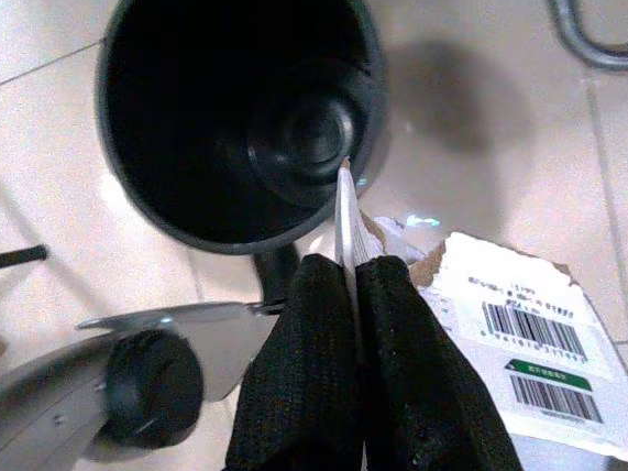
> For the spot at pixel (594, 186) and the spot at pixel (345, 325), whose distance to the camera is larger? Tell me briefly.
The spot at pixel (594, 186) sits farther back.
> Is the camera more than 0.12 m away from the spot at pixel (55, 365)?
Yes
> Which one is less deep in the scene, the spot at pixel (53, 72) or the spot at pixel (582, 350)? Tell me briefly.
That would be the spot at pixel (582, 350).
> which one closer to camera, the spot at pixel (125, 448) or the spot at pixel (498, 332)? Tell me briefly.
That would be the spot at pixel (498, 332).
